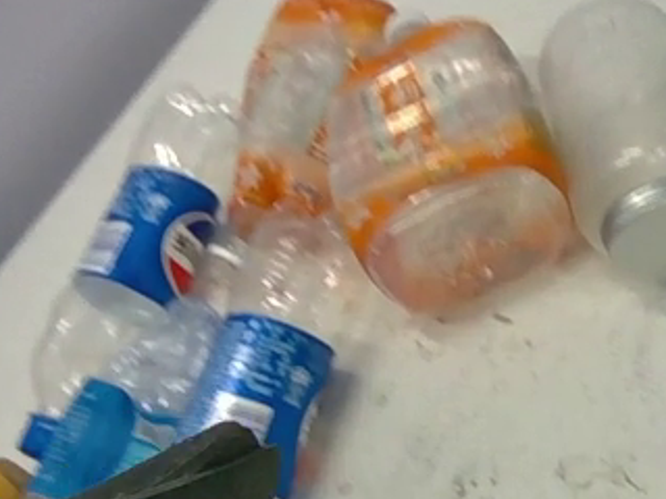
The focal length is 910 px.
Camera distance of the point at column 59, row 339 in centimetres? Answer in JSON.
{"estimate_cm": 52.1}

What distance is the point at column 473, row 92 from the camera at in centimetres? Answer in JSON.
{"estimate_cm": 44.1}

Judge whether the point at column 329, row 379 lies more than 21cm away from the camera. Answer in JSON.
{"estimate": true}

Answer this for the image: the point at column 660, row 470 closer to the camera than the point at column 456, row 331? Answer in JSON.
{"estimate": true}

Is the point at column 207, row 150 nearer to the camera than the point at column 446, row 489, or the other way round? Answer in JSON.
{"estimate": "point at column 446, row 489"}

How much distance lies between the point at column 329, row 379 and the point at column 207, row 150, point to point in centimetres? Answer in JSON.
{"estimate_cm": 17.4}

